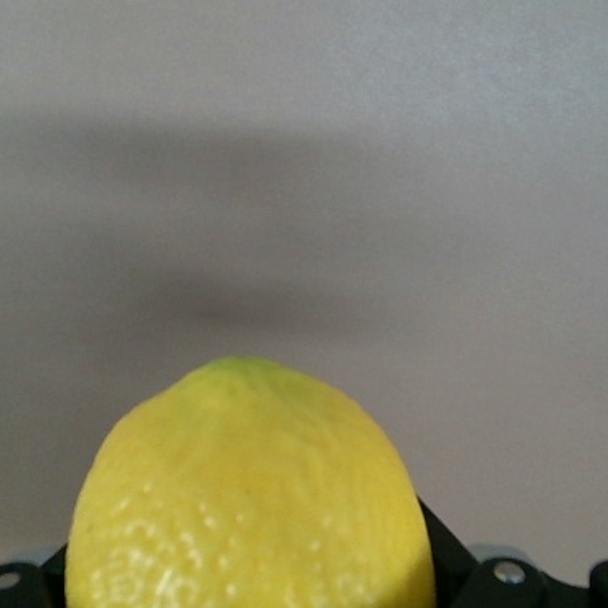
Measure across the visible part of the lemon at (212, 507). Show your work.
True span ≈ 6.2 cm
Endpoints: (76, 507), (418, 507)
Span in pixels = 418 − 76 = 342 px
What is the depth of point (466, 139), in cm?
35.2
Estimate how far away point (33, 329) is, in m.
0.396
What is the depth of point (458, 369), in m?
0.386
